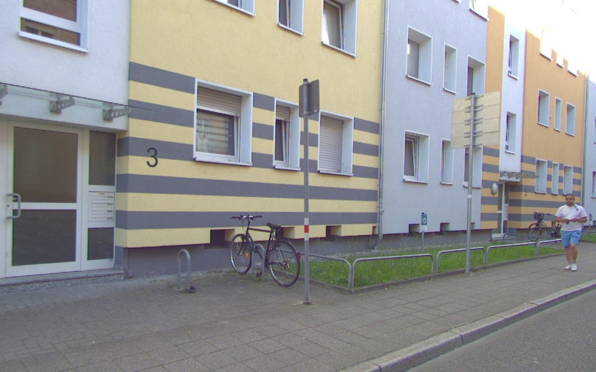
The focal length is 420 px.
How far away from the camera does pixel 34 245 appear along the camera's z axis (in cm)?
571

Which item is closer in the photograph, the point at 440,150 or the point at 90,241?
the point at 90,241

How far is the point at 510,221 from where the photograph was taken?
1770 cm

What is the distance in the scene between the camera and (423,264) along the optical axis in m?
8.53

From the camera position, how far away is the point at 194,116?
7.16 meters

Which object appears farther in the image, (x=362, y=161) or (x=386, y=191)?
(x=386, y=191)

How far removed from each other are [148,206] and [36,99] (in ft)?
7.03

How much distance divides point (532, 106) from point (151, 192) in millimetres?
16428

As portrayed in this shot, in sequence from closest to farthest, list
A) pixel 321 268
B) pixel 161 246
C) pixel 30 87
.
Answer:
pixel 30 87 → pixel 161 246 → pixel 321 268

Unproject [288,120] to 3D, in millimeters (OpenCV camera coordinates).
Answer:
(-219, -1372, 9288)

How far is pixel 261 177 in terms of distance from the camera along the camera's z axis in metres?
8.32

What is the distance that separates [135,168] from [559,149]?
19.5 metres

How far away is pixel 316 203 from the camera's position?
9.51m

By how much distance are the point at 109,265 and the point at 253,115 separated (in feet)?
12.2

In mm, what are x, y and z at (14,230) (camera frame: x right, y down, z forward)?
(-3898, 588, 5500)

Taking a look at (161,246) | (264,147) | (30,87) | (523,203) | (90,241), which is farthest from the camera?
(523,203)

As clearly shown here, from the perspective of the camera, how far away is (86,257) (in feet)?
20.6

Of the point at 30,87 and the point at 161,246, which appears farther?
the point at 161,246

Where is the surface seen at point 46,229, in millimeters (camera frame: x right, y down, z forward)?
(-3693, 607, 5908)

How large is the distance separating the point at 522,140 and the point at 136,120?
51.2ft

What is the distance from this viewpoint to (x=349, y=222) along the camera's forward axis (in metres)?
10.3

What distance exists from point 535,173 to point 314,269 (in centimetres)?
1283

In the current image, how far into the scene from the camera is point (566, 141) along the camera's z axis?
67.5 feet
